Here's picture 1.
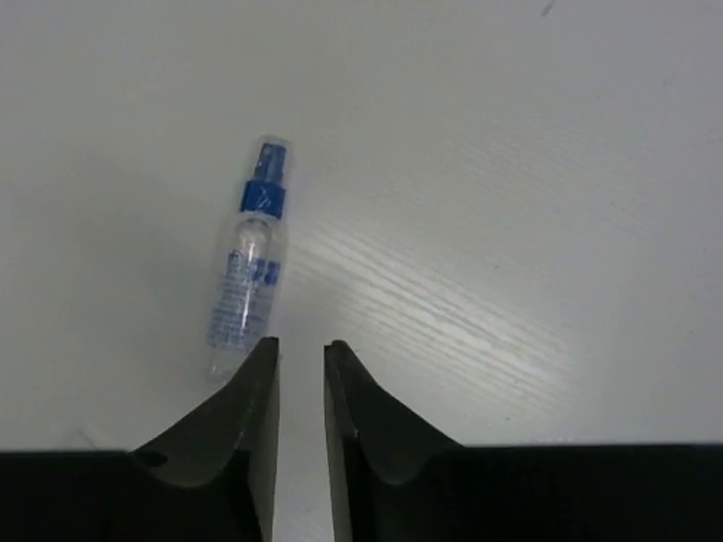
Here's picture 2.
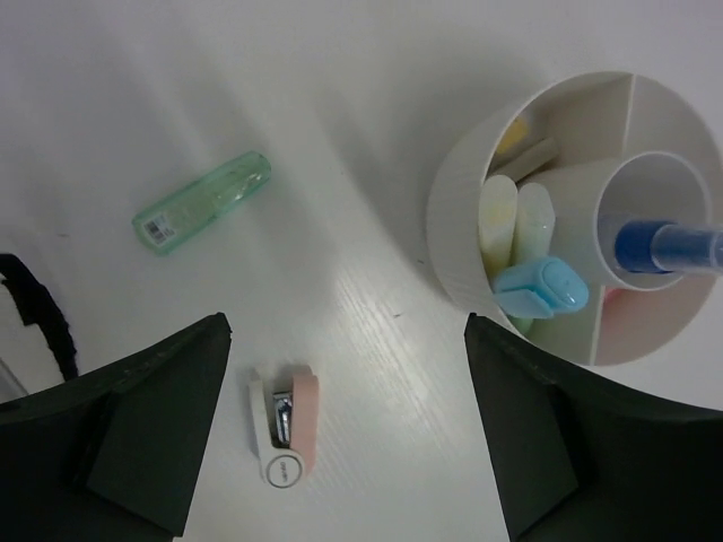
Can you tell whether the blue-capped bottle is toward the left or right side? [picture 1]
left

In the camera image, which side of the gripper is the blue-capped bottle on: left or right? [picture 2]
right

